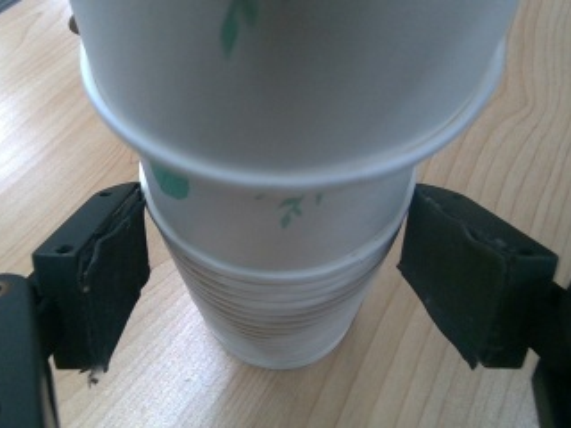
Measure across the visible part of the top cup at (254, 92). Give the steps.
Actual size ≈ 5.3 cm
Edge pixels: (102, 92), (475, 92)
Apparent size = 475 − 102 = 373 px
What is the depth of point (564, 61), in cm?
26.0
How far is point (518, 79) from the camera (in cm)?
25.3
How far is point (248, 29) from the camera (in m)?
0.039
